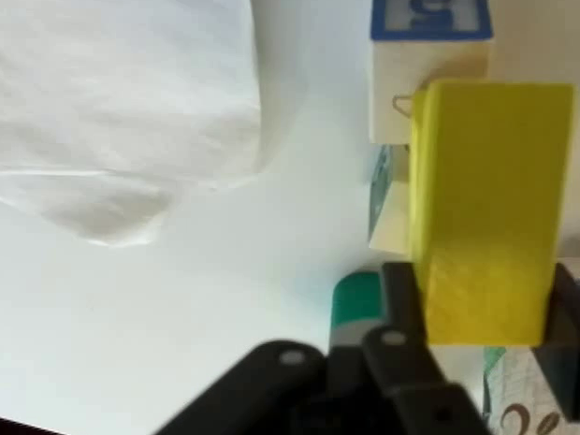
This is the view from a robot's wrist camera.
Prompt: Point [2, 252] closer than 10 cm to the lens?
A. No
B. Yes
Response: A

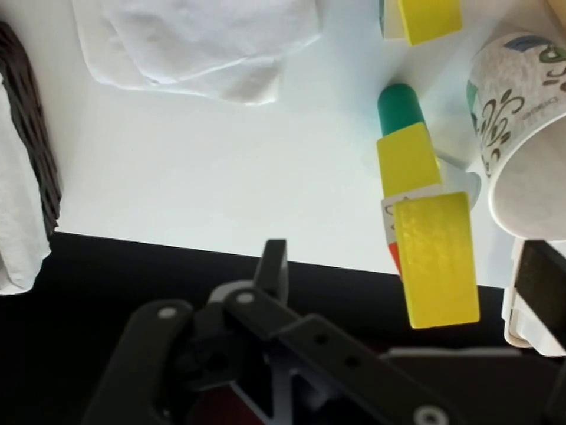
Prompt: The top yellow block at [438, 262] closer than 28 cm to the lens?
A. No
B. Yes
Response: B

